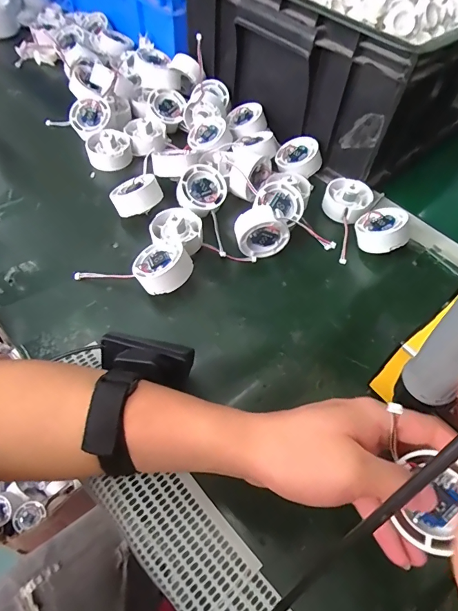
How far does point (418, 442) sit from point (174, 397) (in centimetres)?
15.3

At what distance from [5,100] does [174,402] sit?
2.058 feet

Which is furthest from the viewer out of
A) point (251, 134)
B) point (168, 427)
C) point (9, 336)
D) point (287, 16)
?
point (251, 134)

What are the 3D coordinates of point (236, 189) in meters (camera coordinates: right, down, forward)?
(0.008, -0.135, 0.461)

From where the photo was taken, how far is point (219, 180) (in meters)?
0.454

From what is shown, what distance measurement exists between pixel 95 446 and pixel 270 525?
135mm

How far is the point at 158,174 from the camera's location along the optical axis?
0.485m

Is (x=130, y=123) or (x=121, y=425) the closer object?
(x=121, y=425)

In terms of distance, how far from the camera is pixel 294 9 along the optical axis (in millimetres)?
431

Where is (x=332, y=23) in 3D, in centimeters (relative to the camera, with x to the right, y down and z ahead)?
(10.7, -29.2, 40.9)

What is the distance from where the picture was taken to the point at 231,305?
395 millimetres

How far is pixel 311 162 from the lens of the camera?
482 millimetres

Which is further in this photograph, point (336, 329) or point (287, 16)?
point (287, 16)

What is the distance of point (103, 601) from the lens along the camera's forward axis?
1.350 feet

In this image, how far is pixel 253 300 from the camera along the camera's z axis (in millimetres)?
400

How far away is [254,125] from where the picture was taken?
1.717 feet

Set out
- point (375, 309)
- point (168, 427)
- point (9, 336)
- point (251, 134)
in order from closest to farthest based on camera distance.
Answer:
point (168, 427) < point (9, 336) < point (375, 309) < point (251, 134)

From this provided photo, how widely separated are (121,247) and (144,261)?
65 mm

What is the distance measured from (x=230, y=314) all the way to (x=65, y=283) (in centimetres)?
16.8

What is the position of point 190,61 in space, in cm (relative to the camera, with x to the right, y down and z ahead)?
(-5.6, -35.0, 56.6)

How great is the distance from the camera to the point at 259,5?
451 millimetres

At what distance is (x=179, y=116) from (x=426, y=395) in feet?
1.555
